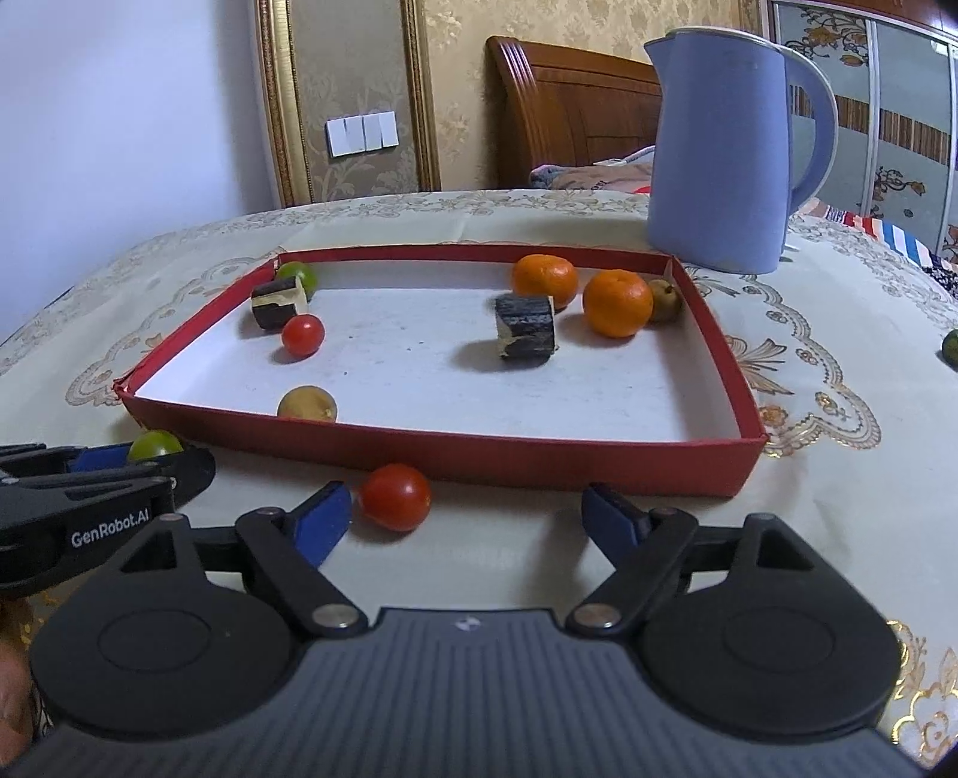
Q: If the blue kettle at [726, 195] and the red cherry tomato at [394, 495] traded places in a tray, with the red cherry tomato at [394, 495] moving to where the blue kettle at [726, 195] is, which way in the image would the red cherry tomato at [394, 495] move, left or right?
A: right
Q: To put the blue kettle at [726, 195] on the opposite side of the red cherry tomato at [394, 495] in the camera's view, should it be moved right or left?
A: left
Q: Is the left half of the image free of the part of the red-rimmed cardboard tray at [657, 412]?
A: yes
